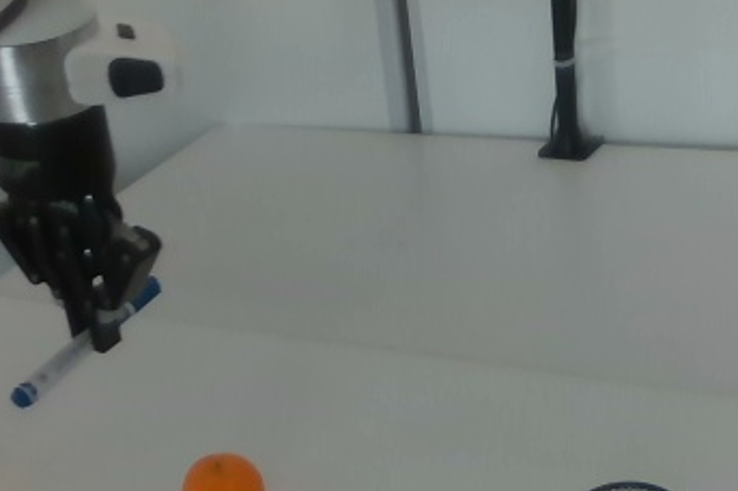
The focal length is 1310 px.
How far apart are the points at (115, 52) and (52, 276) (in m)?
0.176
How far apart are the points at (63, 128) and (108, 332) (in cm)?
15.5
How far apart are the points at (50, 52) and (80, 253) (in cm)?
14.0
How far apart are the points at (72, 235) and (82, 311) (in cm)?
8.2
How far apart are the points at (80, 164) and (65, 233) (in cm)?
5.3
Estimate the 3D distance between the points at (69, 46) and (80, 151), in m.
0.067
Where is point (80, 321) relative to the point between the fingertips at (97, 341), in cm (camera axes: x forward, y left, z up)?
-1.0, 1.0, 1.3
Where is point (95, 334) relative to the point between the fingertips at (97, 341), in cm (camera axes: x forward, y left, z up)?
-2.1, -0.3, 0.3
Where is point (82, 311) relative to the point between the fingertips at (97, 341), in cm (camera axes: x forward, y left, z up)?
-1.1, 0.8, 2.0
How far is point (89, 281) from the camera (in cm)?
85.0
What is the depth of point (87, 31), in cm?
75.4
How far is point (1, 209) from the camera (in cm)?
86.7
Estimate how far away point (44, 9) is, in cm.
72.8
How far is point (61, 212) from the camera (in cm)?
82.9
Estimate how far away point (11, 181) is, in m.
0.794
